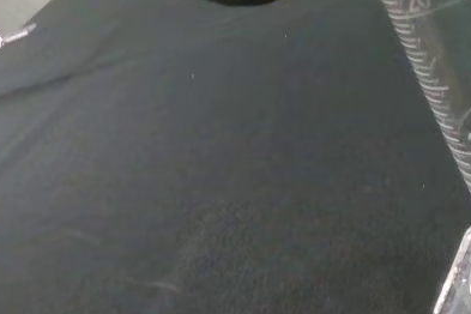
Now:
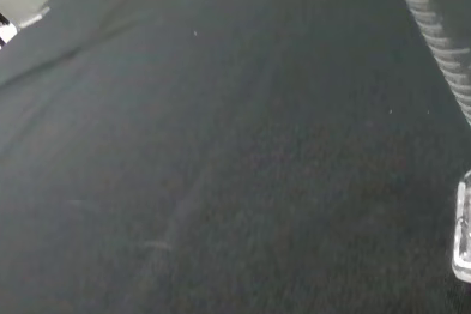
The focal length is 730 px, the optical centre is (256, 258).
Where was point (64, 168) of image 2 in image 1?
[60, 197]
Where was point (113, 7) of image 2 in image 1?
[105, 35]
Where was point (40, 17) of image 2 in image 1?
[25, 33]
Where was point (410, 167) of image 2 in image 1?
[408, 236]
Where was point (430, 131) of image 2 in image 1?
[426, 203]
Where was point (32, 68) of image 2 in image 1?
[21, 88]
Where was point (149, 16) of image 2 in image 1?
[143, 50]
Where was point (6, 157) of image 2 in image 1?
out of view
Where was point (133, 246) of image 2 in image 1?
[137, 284]
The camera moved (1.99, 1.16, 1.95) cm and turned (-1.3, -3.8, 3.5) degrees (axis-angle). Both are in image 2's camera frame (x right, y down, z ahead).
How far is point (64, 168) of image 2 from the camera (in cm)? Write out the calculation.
Match in image 1: (60, 197)
Lens distortion: small
Without the rotation = (60, 197) rotated by (1.3, 3.8, -3.5) degrees = (107, 192)
Disparity in x = 107 - 64 = 43 px
Pixels from centre = 107 - 256 = -149 px
Depth = (focal length · move right - pixels from centre · move ahead) / disparity = (730 · 1.99 - (-149) · 1.95) / 43 = (1452.7 - (-290.55)) / 43 = 1743.25 / 43 = 40.5 cm
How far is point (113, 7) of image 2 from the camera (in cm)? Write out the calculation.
Match in image 1: (105, 35)
Lens distortion: small
Without the rotation = (105, 35) rotated by (1.3, 3.8, -3.5) degrees = (140, 28)
Disparity in x = 140 - 113 = 27 px
Pixels from centre = 140 - 256 = -116 px
Depth = (focal length · move right - pixels from centre · move ahead) / disparity = (730 · 1.99 - (-116) · 1.95) / 27 = (1452.7 - (-226.2)) / 27 = 1678.9 / 27 = 62.2 cm
